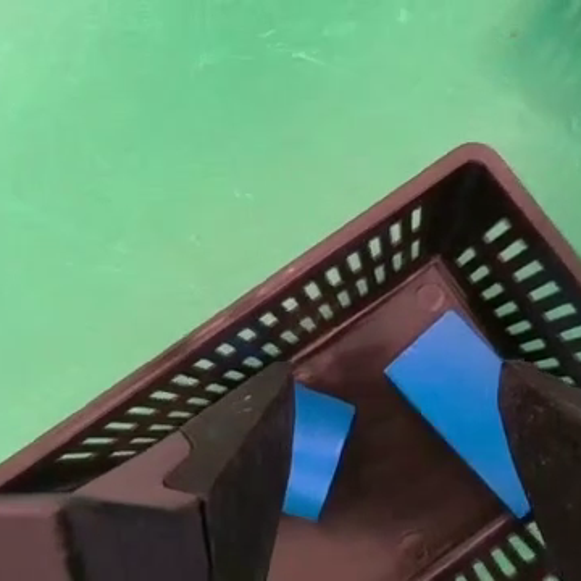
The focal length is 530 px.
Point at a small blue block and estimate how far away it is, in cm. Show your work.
Position in the image: (323, 413)
Edge pixels: (313, 520), (325, 395)
Size in the image = sqrt((325 - 313)**2 + (520 - 395)**2) = 126 px
Real size ~ 3.7 cm
Distance from the camera = focal length * real size / size in the image = 530 * 3.7 / 126 = 15.6 cm
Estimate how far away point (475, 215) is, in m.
0.152
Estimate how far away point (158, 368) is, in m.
0.125
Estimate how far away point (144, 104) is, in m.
0.195
